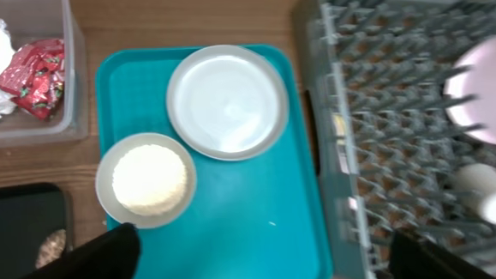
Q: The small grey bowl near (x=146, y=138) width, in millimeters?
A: It measures about 121 mm.
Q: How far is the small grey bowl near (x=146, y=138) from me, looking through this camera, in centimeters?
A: It's 37.6 cm away.
